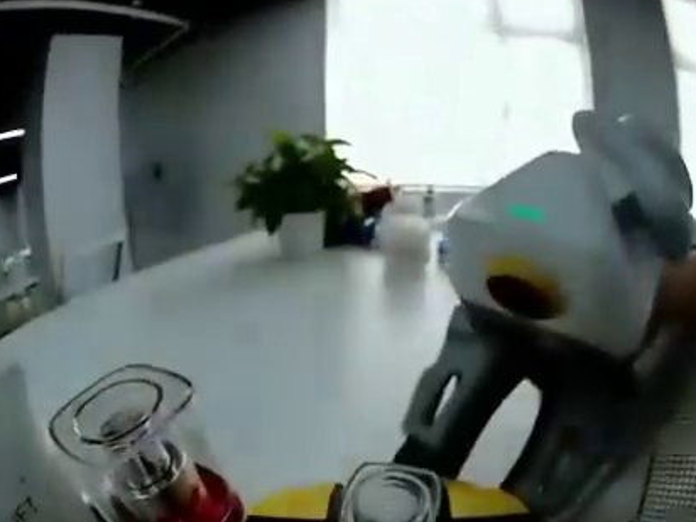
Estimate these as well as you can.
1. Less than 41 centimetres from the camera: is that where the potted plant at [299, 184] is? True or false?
false
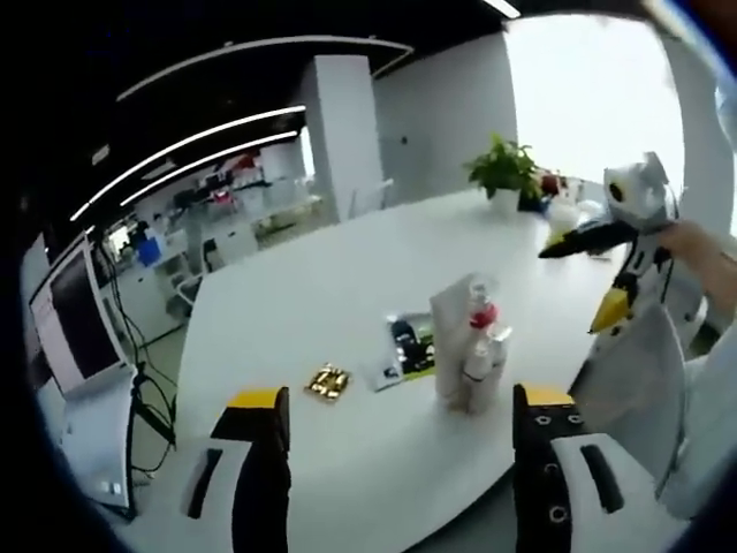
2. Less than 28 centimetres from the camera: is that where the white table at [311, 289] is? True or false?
false
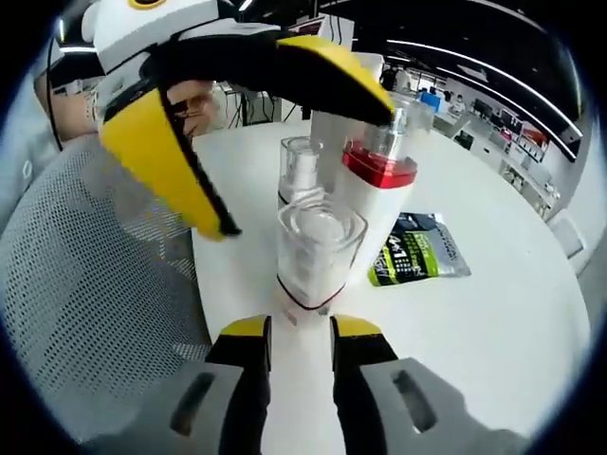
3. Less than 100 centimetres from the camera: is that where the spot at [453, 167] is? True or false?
true
